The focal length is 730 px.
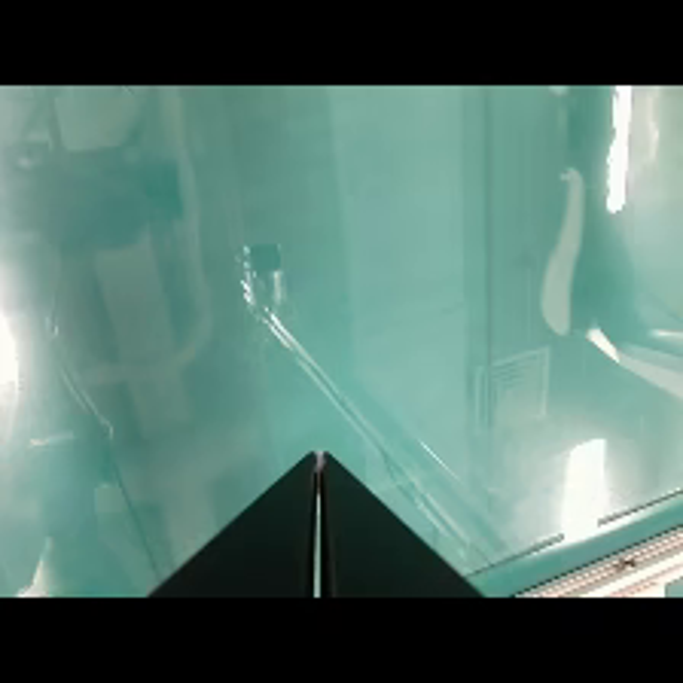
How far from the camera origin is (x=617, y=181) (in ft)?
1.08

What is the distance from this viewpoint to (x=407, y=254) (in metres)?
0.31

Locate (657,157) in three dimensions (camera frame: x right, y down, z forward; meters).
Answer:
(0.154, -0.089, 0.333)

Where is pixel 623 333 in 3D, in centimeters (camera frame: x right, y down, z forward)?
(15.5, -1.0, 37.3)

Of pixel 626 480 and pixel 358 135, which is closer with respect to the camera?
pixel 358 135

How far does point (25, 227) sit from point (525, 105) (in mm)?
199

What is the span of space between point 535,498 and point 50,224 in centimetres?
28.8

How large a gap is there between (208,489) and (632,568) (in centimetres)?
27.8

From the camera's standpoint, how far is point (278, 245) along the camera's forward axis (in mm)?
285

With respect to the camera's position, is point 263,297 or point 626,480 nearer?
point 263,297

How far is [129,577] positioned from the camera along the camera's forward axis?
329 mm

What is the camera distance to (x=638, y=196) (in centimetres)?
33.9

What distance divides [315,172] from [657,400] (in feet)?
0.81

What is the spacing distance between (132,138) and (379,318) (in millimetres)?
126

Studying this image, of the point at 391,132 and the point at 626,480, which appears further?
the point at 626,480

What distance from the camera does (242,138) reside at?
26.3 cm

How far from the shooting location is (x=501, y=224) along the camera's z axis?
0.32 meters

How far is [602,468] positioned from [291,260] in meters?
0.23

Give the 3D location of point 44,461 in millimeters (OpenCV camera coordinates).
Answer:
(-108, 43, 289)

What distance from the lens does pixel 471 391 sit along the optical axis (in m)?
0.35

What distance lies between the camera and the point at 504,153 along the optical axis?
0.30 m
